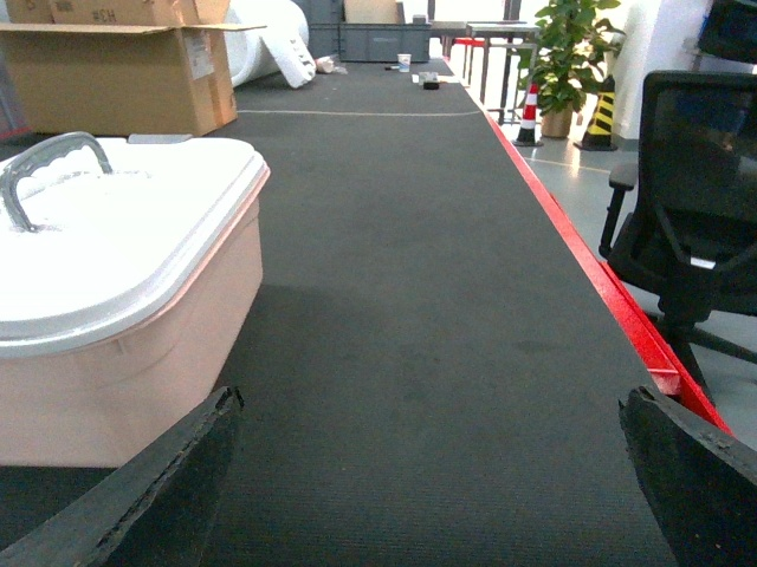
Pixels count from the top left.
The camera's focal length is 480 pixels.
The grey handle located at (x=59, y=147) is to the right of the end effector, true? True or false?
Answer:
False
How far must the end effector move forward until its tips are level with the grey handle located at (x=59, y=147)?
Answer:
10.9 in
